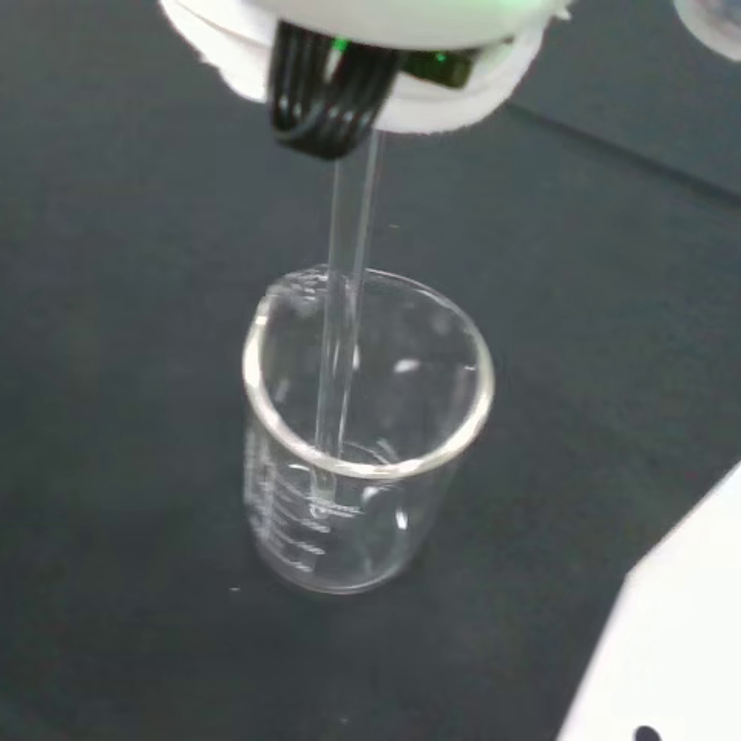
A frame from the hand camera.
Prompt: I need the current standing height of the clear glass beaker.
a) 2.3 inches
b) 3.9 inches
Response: b

